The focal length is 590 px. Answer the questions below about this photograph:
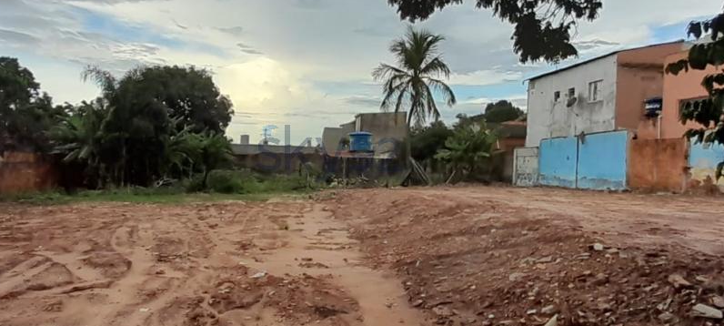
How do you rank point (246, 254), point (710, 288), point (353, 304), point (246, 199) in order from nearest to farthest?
point (710, 288), point (353, 304), point (246, 254), point (246, 199)

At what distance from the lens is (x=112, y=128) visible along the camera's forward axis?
17.5 metres

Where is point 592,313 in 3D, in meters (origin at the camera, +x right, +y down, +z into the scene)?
(1.46, 0.96, 3.87)

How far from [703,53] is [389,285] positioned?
144 inches

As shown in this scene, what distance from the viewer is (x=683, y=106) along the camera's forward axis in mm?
3316

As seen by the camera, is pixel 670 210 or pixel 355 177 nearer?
pixel 670 210

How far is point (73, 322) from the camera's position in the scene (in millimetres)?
4199

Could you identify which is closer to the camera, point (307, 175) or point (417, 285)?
point (417, 285)

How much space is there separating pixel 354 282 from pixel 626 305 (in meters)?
2.64

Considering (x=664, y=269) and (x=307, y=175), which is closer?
(x=664, y=269)

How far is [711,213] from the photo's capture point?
950 cm

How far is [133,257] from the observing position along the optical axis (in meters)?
6.86

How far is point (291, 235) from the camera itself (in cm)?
902

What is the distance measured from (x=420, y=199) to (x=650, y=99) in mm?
13919

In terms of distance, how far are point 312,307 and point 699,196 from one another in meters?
13.2

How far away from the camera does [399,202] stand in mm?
11887

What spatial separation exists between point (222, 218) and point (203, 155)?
831 centimetres

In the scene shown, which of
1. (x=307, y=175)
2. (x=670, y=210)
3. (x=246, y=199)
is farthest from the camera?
(x=307, y=175)

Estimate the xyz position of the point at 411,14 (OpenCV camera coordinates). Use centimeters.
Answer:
(38, -117, 462)

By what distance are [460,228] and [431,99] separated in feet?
48.3

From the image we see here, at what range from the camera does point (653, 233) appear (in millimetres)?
6132

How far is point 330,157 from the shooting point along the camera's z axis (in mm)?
25056

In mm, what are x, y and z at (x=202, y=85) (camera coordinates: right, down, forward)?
(-7554, -3665, 27314)
